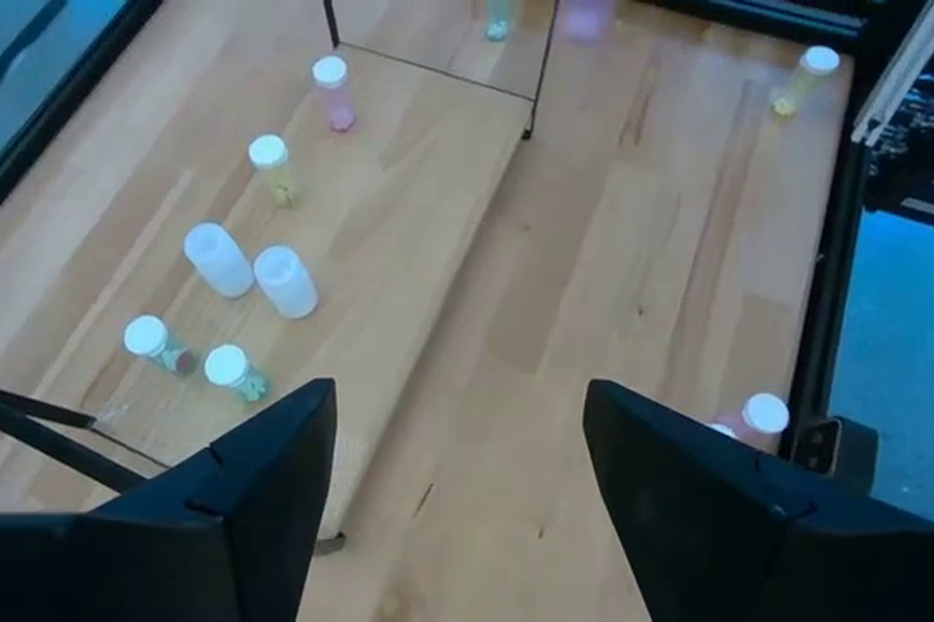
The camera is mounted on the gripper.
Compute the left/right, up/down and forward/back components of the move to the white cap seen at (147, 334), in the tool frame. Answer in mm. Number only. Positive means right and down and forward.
[-182, 81, 242]
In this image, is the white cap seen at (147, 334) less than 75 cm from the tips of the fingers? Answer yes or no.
yes
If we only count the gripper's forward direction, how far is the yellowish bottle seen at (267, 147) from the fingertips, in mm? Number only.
337
